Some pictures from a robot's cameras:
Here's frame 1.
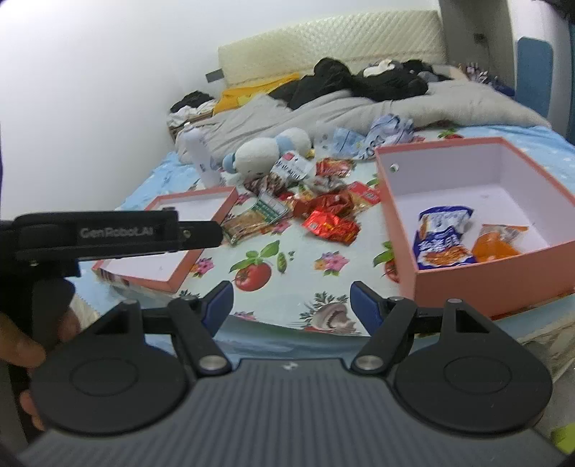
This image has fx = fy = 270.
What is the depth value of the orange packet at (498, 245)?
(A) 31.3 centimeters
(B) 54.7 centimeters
A
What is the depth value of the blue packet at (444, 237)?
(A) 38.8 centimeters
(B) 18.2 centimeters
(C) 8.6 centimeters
A
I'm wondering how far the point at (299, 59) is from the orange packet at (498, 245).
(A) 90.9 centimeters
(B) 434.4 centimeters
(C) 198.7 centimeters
C
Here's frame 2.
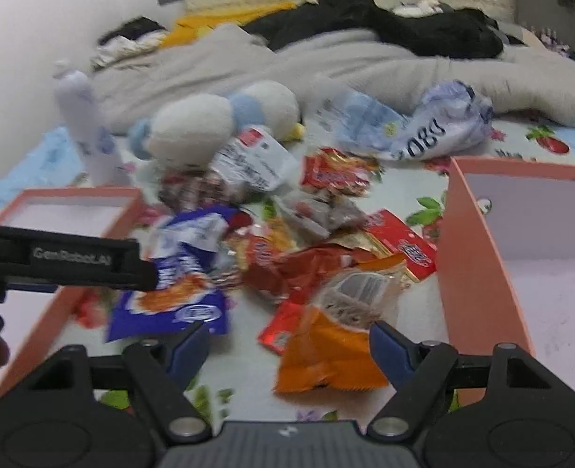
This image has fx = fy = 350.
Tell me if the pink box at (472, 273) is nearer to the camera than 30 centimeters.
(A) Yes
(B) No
A
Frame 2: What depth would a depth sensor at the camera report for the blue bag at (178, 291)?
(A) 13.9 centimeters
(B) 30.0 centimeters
B
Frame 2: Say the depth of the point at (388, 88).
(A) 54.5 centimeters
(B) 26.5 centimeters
A
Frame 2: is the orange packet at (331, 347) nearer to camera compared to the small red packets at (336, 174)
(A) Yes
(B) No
A
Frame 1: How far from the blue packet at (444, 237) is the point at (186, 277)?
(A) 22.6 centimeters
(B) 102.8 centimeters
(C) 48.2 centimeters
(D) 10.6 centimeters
C
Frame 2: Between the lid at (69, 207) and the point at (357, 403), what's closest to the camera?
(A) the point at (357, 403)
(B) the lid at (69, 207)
A
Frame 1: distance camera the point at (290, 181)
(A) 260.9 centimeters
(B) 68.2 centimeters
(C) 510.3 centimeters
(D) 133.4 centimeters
B
